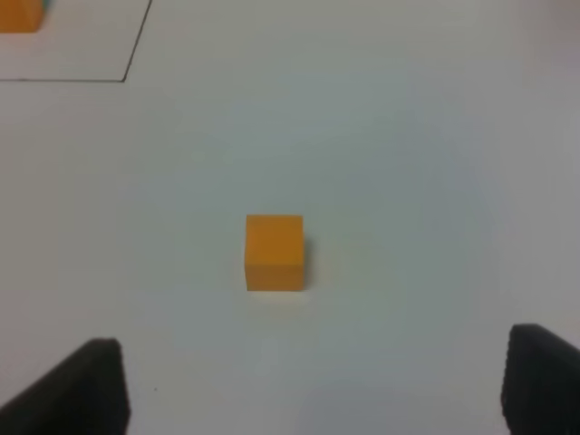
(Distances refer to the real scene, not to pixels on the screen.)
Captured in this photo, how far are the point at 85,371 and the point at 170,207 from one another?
1.109 ft

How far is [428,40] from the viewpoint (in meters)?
0.569

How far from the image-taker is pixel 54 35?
56.0 centimetres

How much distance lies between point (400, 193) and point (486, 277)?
9.4 cm

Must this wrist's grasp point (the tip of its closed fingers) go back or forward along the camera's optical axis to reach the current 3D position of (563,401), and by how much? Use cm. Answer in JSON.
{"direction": "back", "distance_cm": 2.4}

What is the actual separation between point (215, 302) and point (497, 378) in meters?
0.191

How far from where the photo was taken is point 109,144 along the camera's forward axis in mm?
471

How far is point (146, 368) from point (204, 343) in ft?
0.127

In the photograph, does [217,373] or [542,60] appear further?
[542,60]

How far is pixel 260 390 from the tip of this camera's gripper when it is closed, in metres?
0.239

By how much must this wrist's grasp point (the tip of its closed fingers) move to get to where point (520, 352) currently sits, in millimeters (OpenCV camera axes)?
(43, -3, -10)

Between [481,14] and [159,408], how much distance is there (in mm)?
509

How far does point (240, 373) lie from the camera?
35.2 cm

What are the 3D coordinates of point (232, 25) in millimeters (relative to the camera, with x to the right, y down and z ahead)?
(-62, -200, 577)

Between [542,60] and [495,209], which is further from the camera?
[542,60]

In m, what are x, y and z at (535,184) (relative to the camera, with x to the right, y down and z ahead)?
(0.198, -0.028, 0.453)

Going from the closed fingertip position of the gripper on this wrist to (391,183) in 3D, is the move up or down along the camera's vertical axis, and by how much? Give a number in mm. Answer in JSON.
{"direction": "up", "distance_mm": 58}

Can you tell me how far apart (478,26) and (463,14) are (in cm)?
2.4

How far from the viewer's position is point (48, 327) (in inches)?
14.51

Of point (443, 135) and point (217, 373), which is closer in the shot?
point (217, 373)

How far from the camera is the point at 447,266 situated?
1.324ft

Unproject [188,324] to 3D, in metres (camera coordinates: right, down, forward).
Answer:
(-0.070, 0.072, 0.372)

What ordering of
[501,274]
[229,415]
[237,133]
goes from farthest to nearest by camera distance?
[237,133], [501,274], [229,415]

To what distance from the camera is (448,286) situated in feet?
1.289

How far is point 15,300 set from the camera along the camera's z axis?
0.380 metres

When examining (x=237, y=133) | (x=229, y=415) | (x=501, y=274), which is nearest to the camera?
(x=229, y=415)

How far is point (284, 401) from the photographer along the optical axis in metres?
0.342
